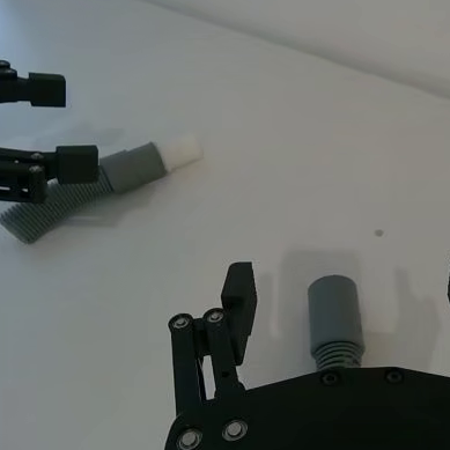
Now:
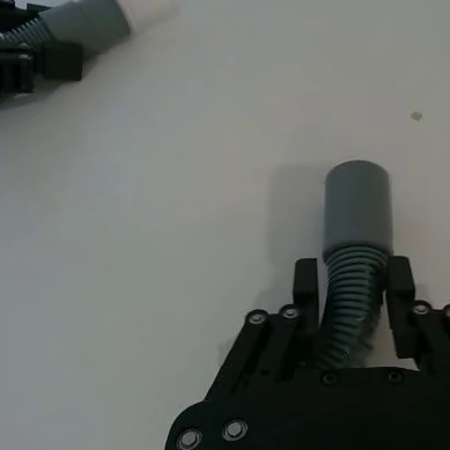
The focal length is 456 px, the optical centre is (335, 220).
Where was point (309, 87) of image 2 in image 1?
[298, 210]
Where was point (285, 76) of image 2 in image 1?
[280, 202]
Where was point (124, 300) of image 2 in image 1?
[154, 383]
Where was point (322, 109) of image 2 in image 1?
[308, 228]
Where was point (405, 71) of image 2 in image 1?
[373, 196]
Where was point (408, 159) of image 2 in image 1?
[375, 267]
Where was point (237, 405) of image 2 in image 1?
on the gripper
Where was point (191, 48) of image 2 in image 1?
[208, 179]
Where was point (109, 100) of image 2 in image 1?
[144, 222]
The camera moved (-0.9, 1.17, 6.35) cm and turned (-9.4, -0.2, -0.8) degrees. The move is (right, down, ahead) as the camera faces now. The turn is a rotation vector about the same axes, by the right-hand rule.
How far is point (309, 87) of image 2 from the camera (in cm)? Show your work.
Match in image 1: (298, 210)
Lens distortion: small
Corrected for the turn = (298, 210) rotated by (9.4, 0.2, 0.8) degrees = (300, 134)
Parallax in y = 134 - 87 = 47 px
Pixels from centre = 134 - 220 = -86 px
Depth = (focal length · move down - pixels from centre · move ahead) / parallax = (456 · 1.17 - (-86) · 6.35) / 47 = (533.52 - (-546.1)) / 47 = 1079.62 / 47 = 23.0 cm
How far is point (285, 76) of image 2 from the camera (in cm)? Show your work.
Match in image 1: (280, 202)
Lens distortion: small
Corrected for the turn = (280, 202) rotated by (9.4, 0.2, 0.8) degrees = (281, 125)
Parallax in y = 125 - 76 = 49 px
Pixels from centre = 125 - 220 = -95 px
Depth = (focal length · move down - pixels from centre · move ahead) / parallax = (456 · 1.17 - (-95) · 6.35) / 49 = (533.52 - (-603.25)) / 49 = 1136.77 / 49 = 23.2 cm
